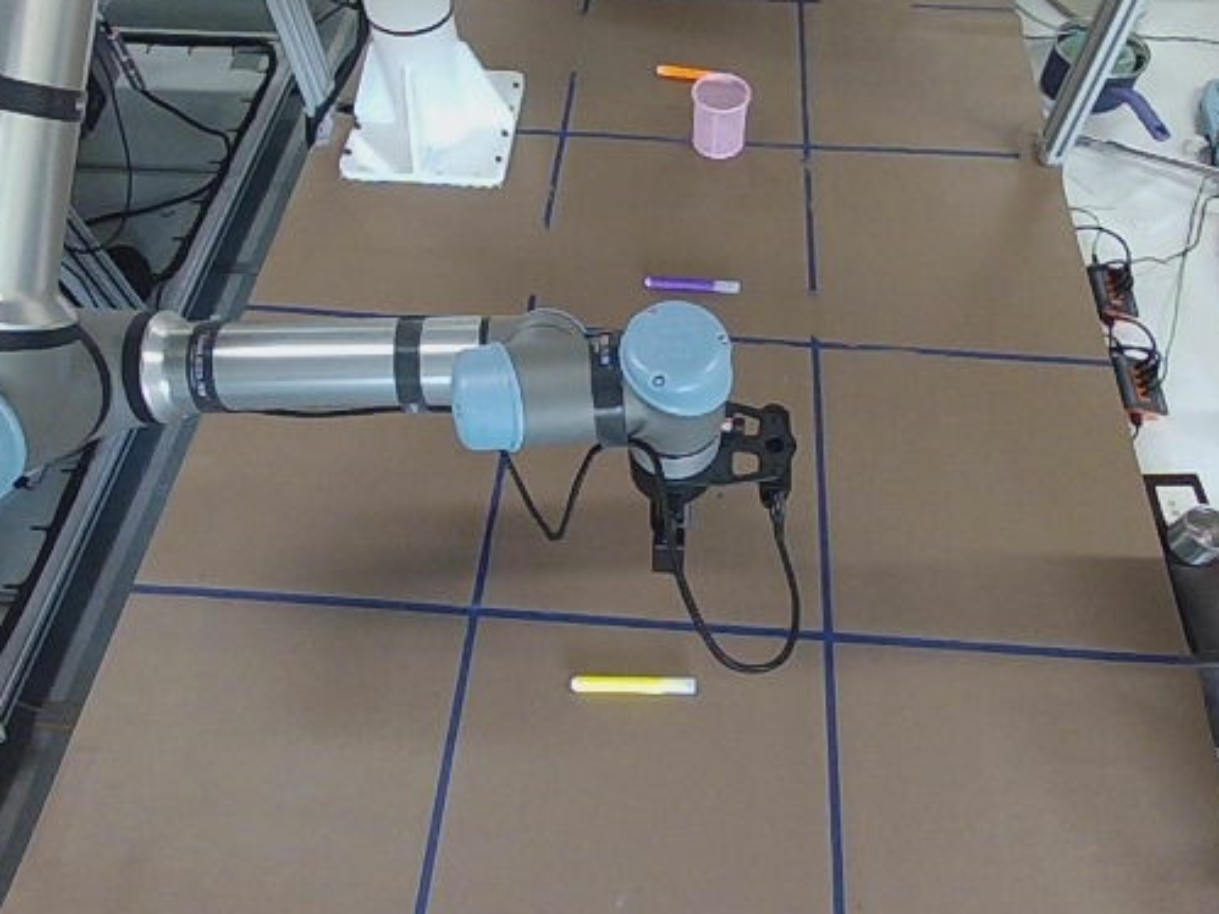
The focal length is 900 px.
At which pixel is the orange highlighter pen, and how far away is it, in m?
(663, 69), 1.573 m
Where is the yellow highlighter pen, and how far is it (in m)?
(653, 685), 0.970 m
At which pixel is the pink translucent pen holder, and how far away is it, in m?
(719, 111), 1.395 m
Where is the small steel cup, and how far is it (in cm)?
(1200, 536), 109.0 cm
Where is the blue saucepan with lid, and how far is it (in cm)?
(1117, 86), 161.5 cm
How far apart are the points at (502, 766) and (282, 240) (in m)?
0.827
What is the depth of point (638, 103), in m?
1.530
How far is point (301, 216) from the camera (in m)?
1.377
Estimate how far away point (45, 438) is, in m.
0.621
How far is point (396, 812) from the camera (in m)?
0.909
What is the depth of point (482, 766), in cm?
93.2
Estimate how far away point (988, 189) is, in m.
1.417
